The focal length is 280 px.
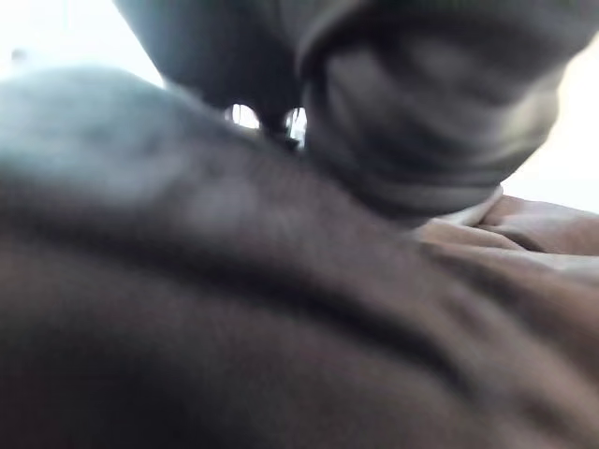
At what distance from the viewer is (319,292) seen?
0.032 metres

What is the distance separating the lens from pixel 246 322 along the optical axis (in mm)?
29

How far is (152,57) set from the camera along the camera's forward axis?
60 mm

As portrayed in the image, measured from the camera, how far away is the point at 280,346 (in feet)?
0.092

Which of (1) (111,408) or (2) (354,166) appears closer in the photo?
(1) (111,408)

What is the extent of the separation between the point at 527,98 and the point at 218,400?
0.216 ft

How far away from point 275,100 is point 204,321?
0.179 feet

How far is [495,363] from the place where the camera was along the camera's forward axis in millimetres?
32

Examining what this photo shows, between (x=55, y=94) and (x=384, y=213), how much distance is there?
58 millimetres

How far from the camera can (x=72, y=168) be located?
0.102 feet

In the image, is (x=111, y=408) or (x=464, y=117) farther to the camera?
(x=464, y=117)

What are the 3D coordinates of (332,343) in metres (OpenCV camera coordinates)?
(0.002, 0.011, 0.029)

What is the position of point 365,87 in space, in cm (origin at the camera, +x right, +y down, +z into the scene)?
(0.9, -2.3, 4.4)

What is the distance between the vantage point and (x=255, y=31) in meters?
0.055

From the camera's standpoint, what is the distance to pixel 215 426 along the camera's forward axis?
2.4 centimetres

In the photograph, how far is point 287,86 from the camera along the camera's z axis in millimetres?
64

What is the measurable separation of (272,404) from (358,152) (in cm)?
4.3

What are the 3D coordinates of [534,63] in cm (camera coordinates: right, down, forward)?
(3.3, -2.5, 4.1)

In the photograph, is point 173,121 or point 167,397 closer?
point 167,397
